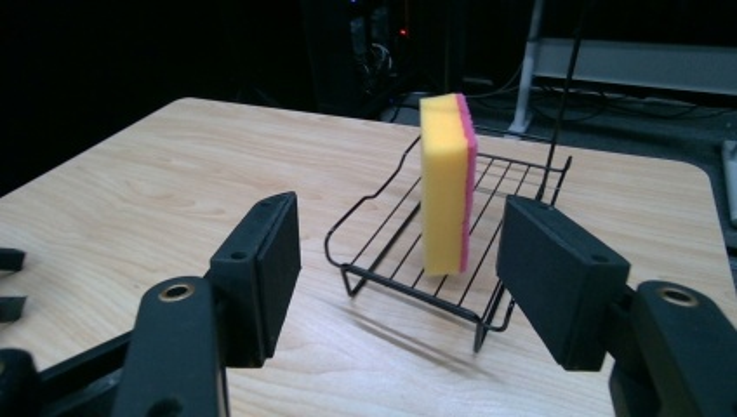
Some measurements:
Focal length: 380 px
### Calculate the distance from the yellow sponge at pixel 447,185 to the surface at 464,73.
1.941 meters

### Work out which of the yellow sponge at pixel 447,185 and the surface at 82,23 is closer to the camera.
the yellow sponge at pixel 447,185

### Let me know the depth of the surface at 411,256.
0.342 meters

